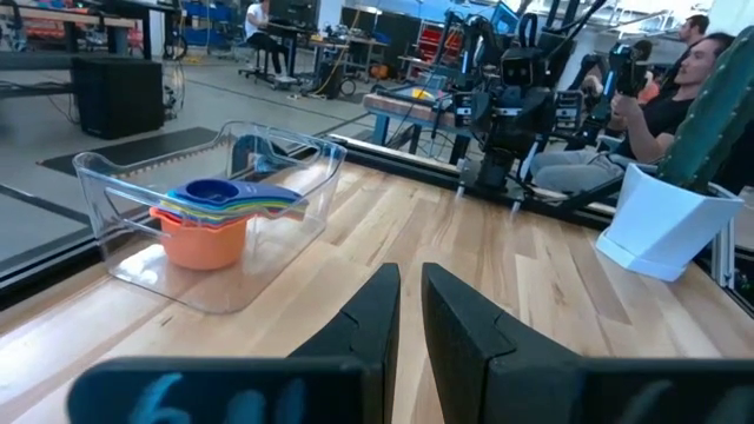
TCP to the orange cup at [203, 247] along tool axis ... 23.2 cm
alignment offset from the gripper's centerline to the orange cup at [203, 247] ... left 17.9 cm, down 9.7 cm
